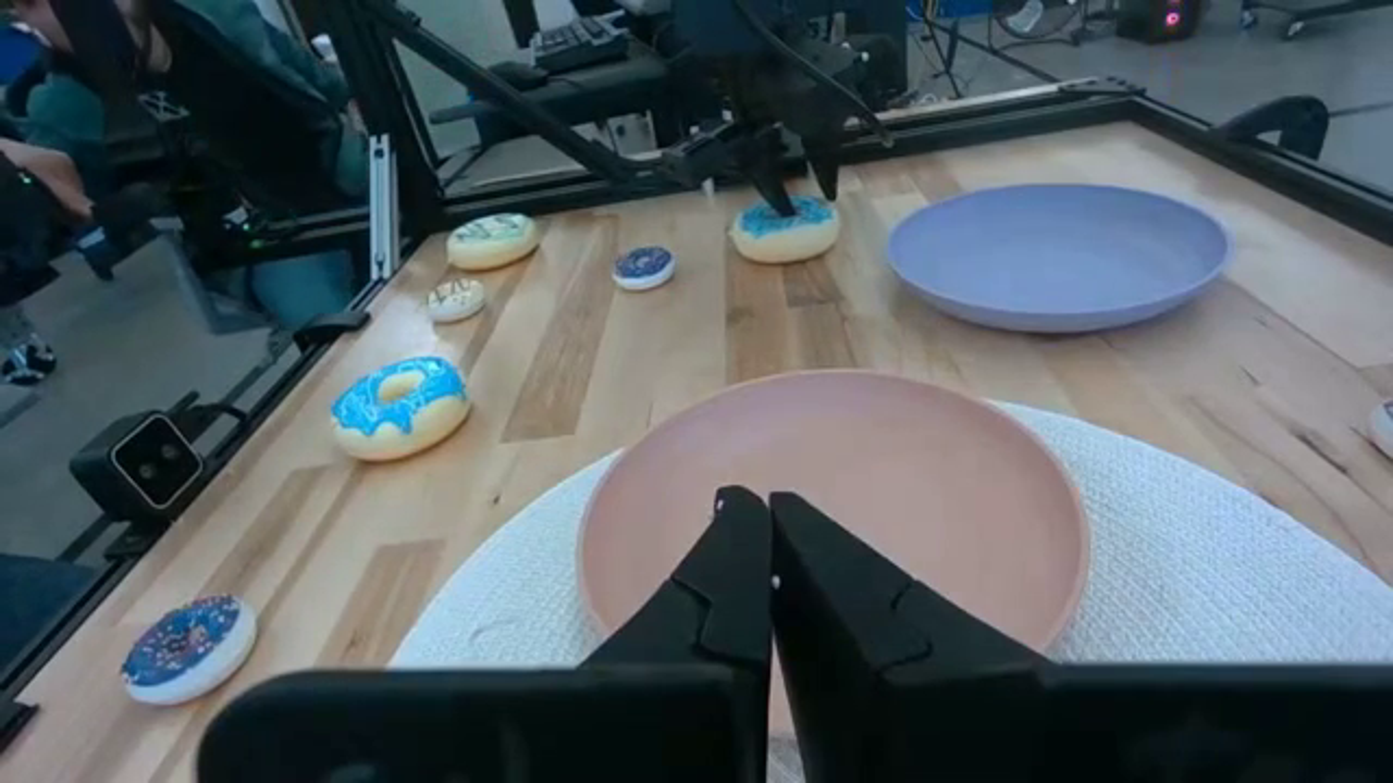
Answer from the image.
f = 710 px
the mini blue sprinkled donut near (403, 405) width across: 7.7 cm
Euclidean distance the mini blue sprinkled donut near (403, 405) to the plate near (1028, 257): 41.3 cm
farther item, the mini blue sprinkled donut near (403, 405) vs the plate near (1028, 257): the plate
